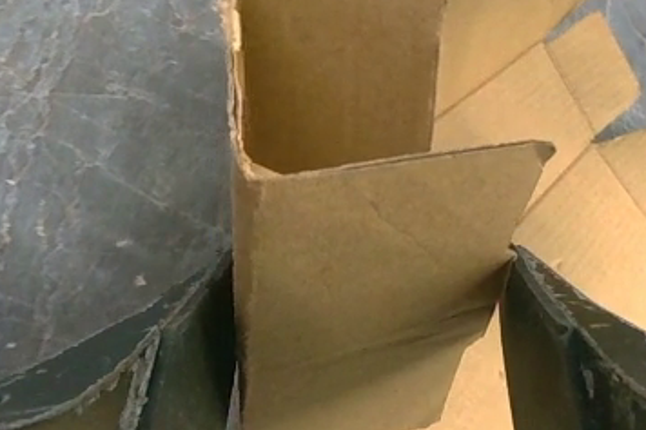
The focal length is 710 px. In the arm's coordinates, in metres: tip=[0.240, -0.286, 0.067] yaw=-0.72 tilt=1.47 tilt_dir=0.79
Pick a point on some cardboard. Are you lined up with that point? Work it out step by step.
Cardboard: at (378, 200)
Going straight down, the gripper lands at: (368, 267)
Gap right in the image: about -0.020 m
Gap up in the image: about -0.009 m, after correcting for the viewing angle (in raw pixels, the point is above the landing spot)
Image right, in the arm's axes = (cos(yaw), sin(yaw)) = (cos(-0.72), sin(-0.72)) = (0.752, -0.659)
Image up, in the arm's axes = (-sin(yaw), cos(yaw)) = (0.659, 0.752)
Move = gap right * image right + gap up * image up = -0.020 * (0.752, -0.659) + (-0.009) * (0.659, 0.752) = (-0.021, 0.006) m
New position = tip + move = (0.240, -0.286) + (-0.021, 0.006) = (0.219, -0.280) m
Distance to move = sqrt((-0.021)^2 + 0.006^2) = 0.022 m
Lined up (within 0.02 m)? 0.022 >= 0.02, so no
